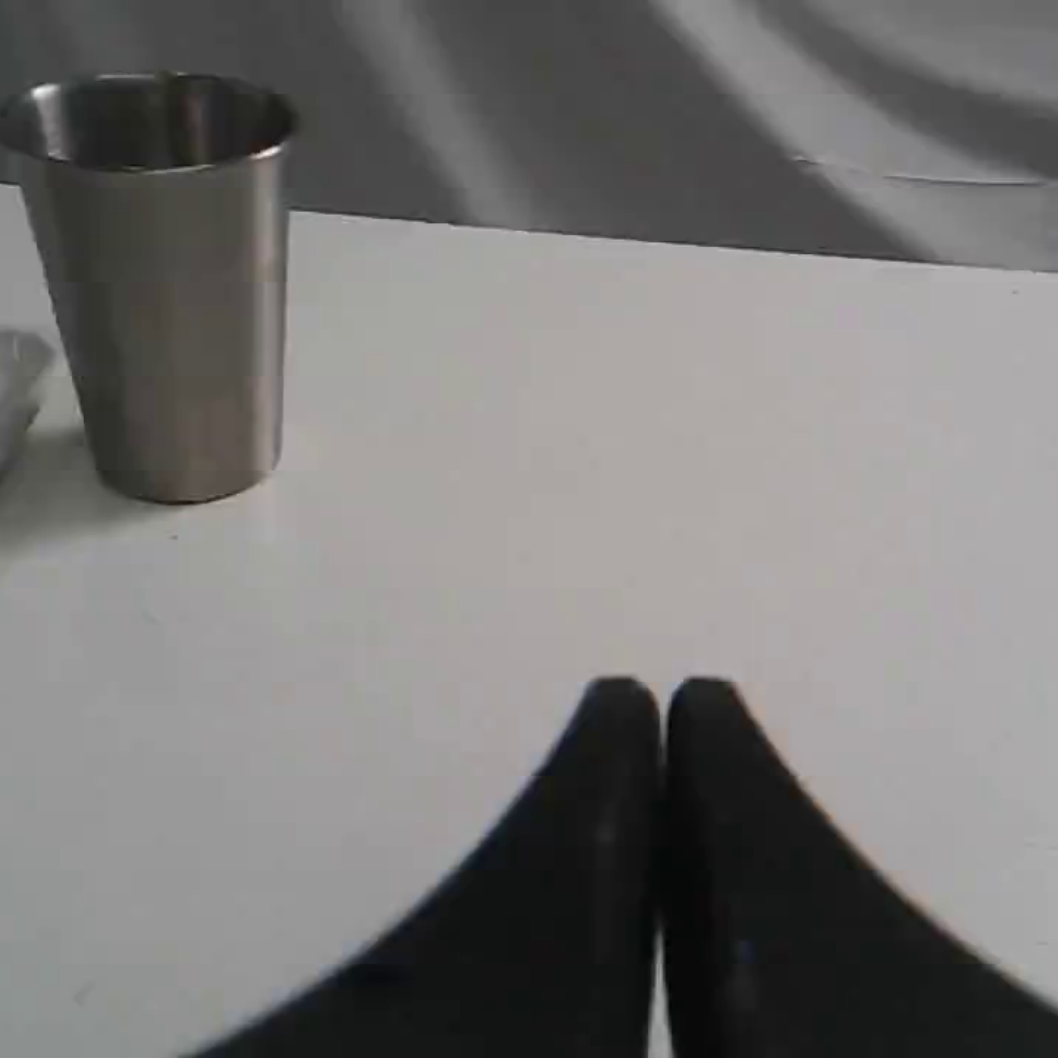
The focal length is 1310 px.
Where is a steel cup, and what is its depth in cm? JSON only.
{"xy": [155, 285], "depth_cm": 39.4}
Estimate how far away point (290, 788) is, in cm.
34.2
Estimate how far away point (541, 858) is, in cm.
8.7
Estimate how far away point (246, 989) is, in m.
0.292
